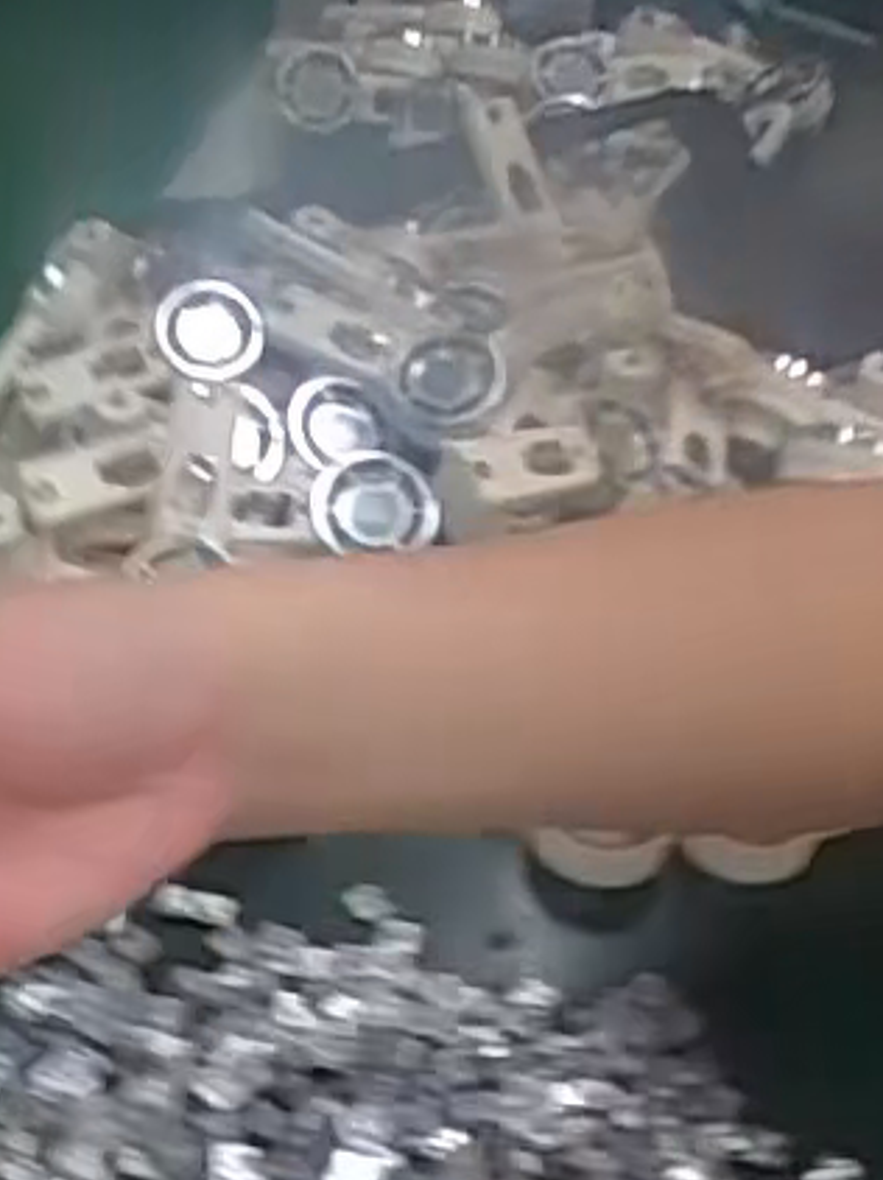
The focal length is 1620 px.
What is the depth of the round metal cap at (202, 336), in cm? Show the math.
Endpoints: (151, 331), (266, 332)
Actual span ≈ 4.5 cm
Apparent span = √((266 - 151)² + (332 - 331)²) = 115 px
Depth = focal length · actual span / apparent span = 1620 · 4.5 / 115 = 63.4 cm
